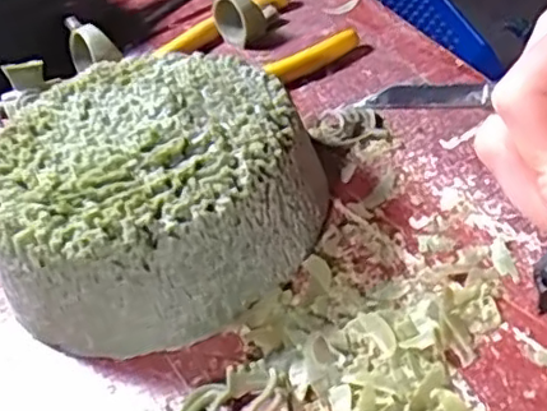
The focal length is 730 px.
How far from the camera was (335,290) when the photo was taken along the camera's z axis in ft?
0.76

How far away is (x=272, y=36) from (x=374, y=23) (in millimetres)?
50

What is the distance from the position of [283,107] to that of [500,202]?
0.266 ft

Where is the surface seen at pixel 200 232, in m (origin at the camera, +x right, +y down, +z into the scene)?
(-0.020, 0.008, 0.212)

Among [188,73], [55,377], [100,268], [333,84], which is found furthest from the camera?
[333,84]

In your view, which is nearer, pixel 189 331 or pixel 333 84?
pixel 189 331

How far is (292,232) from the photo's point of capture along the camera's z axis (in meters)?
0.23

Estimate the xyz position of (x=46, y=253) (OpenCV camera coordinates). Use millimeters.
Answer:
(-62, 13, 215)

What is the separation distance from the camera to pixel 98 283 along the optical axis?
21.6 cm

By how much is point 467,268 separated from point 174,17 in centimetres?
22.7

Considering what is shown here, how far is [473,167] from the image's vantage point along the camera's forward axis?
10.26 inches

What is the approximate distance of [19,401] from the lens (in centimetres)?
22.9

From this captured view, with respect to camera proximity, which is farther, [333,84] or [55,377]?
[333,84]

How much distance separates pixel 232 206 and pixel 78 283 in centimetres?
4.8

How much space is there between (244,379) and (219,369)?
0.01m

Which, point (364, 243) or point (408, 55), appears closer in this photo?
point (364, 243)

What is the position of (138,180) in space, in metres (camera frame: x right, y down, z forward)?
(-0.039, -0.008, 0.223)

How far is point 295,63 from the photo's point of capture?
0.32m

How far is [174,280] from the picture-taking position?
21.6 centimetres

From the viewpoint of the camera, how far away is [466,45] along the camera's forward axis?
86.3cm

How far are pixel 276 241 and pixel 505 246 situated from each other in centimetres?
7.4

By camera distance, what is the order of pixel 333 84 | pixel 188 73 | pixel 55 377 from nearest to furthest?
pixel 55 377, pixel 188 73, pixel 333 84

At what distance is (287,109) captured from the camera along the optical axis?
0.24m
